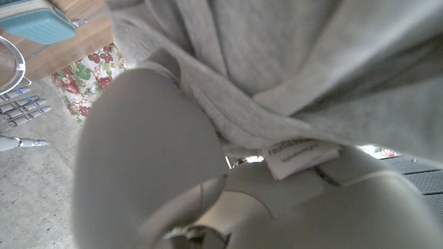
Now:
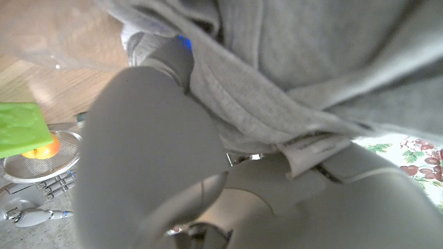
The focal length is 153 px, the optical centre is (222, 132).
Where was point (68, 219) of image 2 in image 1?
[52, 157]
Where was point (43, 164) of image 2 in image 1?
out of view
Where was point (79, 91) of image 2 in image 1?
out of view
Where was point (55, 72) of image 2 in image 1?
out of view
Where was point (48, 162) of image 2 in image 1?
out of view
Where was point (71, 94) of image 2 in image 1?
out of view
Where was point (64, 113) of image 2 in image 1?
out of view
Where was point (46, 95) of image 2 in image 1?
out of view
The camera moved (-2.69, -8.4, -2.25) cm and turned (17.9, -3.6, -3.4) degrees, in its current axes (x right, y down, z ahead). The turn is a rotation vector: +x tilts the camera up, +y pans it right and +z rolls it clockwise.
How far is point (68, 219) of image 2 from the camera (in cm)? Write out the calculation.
Same point in image 1: (52, 157)
Lens distortion: small, but non-square pixels can throw off triangulation
Depth by eye ~ 64.8 cm
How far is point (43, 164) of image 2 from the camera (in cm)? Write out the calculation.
Same point in image 1: out of view, so can't triangulate
Depth by eye ~ 33.9 cm
